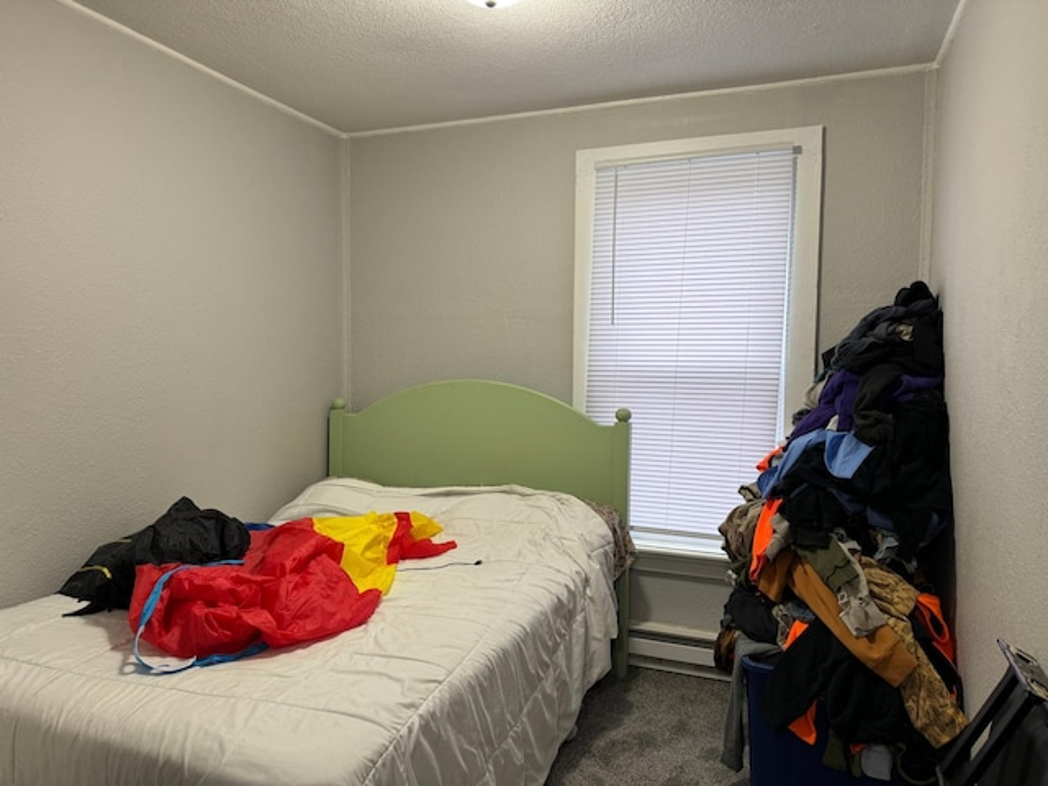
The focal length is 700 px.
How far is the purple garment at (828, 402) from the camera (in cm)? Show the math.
Endpoints: (841, 369), (791, 440)
True size ≈ 26.3 cm
Size in pixels = √((841 - 791)² + (440 - 369)²) = 87 px
Depth = focal length · true size / size in pixels = 700 · 26.3 / 87 = 211.6 cm
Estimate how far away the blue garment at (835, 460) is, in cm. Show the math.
Endpoints: (759, 474), (873, 449)
True size ≈ 31.6 cm
Size in pixels = √((873 - 759)² + (474 - 449)²) = 117 px
Depth = focal length · true size / size in pixels = 700 · 31.6 / 117 = 189.1 cm
